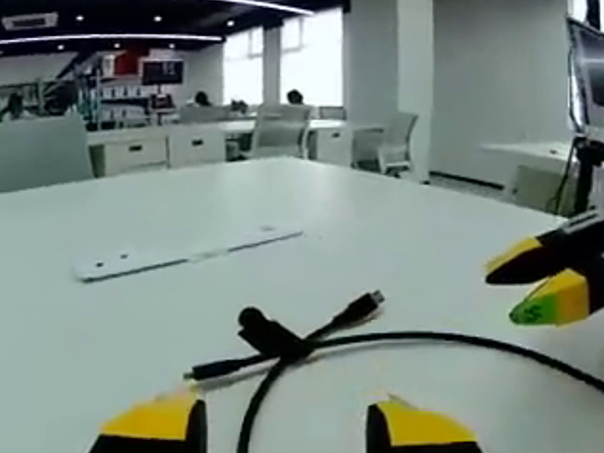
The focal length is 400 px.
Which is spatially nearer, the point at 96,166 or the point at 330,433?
the point at 330,433

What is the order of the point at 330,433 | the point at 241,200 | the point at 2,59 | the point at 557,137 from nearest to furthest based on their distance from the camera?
the point at 330,433
the point at 241,200
the point at 557,137
the point at 2,59

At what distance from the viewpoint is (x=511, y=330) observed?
1.009 feet

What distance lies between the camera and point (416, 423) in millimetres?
93

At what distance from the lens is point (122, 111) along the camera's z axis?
5.16 metres

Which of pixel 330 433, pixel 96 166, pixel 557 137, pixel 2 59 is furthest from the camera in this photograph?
pixel 2 59

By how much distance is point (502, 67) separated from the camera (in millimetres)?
4392

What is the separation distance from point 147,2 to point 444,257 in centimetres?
633.2

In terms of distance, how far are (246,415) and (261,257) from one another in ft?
0.86

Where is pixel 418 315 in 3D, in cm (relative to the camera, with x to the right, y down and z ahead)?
(10.4, 7.9, 34.1)

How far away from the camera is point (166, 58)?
5.60m

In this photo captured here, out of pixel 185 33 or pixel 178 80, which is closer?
pixel 178 80

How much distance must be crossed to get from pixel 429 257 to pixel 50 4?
20.779 feet

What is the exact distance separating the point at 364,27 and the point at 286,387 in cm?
466.6

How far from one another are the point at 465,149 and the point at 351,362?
536.4cm

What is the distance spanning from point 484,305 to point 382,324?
0.11 meters

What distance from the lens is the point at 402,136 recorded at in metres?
3.66

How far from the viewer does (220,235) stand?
526 millimetres

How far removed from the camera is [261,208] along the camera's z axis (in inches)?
26.17

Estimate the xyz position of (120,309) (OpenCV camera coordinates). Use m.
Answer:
(-0.162, 0.076, 0.330)

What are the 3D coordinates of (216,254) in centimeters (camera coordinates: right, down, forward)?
(-10.1, 3.3, 46.6)

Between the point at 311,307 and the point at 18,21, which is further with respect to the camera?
the point at 18,21

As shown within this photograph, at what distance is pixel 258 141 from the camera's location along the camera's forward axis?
2676mm
